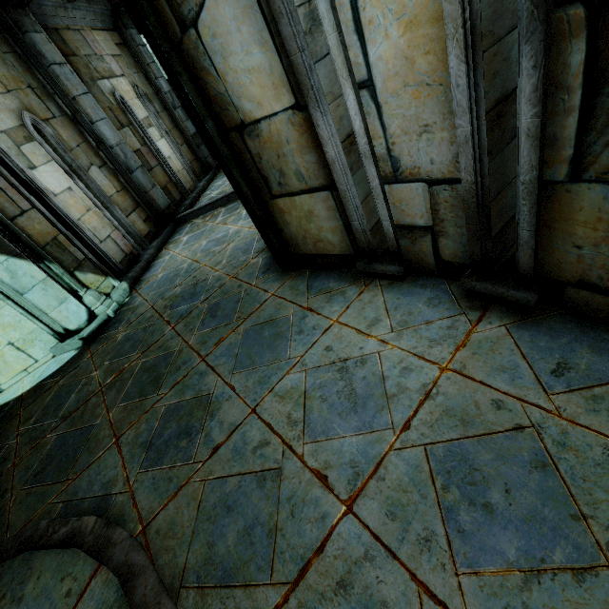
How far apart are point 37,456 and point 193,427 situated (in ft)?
6.01

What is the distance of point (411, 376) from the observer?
6.15 feet

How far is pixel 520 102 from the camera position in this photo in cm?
130

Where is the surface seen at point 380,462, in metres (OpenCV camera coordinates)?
(0.40, 0.83, 1.59)

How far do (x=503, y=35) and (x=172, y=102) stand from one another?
947 centimetres

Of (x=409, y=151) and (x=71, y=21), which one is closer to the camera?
(x=409, y=151)

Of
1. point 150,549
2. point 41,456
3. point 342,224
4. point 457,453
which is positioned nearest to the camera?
point 457,453

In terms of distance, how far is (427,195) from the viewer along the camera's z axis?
6.36ft

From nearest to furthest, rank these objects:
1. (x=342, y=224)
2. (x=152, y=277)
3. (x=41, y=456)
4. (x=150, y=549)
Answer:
(x=150, y=549)
(x=342, y=224)
(x=41, y=456)
(x=152, y=277)

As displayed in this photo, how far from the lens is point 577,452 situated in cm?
130

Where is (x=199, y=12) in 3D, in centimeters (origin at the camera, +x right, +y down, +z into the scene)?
(-67, -185, 193)

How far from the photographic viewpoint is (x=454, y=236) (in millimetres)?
2010

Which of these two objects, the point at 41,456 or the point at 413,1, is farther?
the point at 41,456

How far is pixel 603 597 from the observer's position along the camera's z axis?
1015 mm

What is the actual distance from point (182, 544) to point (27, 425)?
2.87 metres

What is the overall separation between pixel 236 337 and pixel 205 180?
7373 mm

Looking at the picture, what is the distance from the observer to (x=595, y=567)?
41.9 inches

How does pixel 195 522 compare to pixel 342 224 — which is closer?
pixel 195 522

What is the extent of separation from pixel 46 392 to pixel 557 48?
525 centimetres

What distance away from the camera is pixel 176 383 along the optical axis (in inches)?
110

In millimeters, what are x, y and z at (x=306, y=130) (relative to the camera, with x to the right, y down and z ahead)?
(17, -1220, 2139)

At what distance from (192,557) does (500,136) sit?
275cm

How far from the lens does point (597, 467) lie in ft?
4.08
